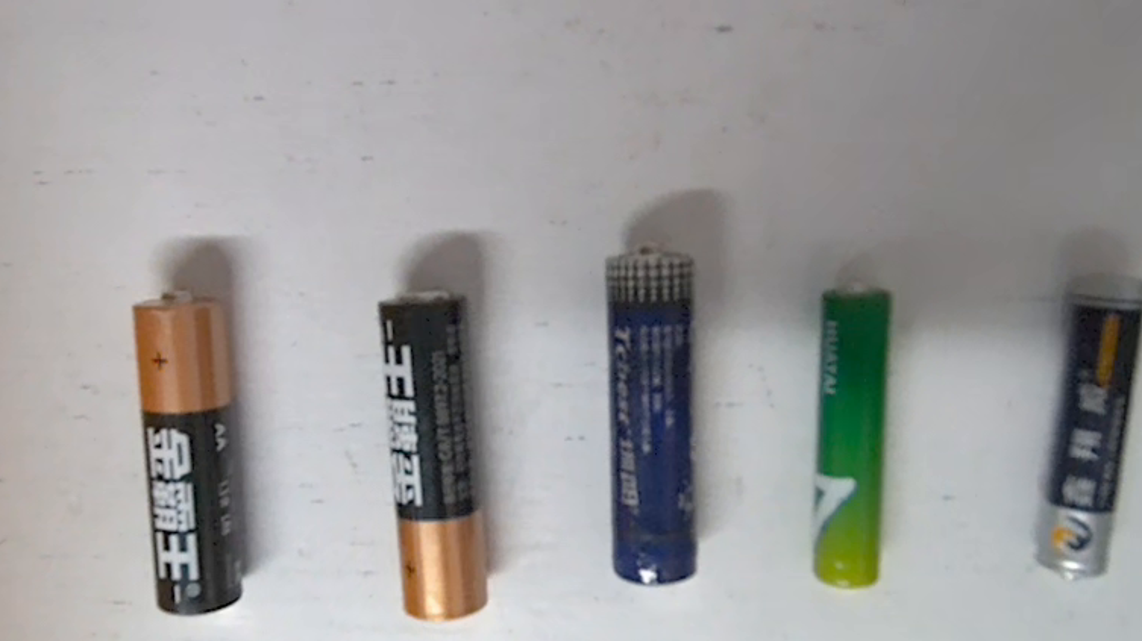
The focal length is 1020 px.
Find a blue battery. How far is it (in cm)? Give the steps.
Location: (646, 279)
Edge pixels: (648, 249), (654, 584)
Span in the image = √((654 - 648)² + (584 - 249)²) = 335 px
Actual span ≈ 4.7 cm
Distance = focal length × actual span / span in the image = 1020 × 4.7 / 335 = 14.3 cm
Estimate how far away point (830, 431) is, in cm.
15.3
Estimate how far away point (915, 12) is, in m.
0.15
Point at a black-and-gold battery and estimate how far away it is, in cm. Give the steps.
Location: (423, 323)
Edge pixels: (419, 292), (446, 618)
Span in the image = √((446 - 419)² + (618 - 292)²) = 327 px
Actual span ≈ 4.8 cm
Distance = focal length × actual span / span in the image = 1020 × 4.8 / 327 = 15.0 cm
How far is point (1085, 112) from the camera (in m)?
0.15
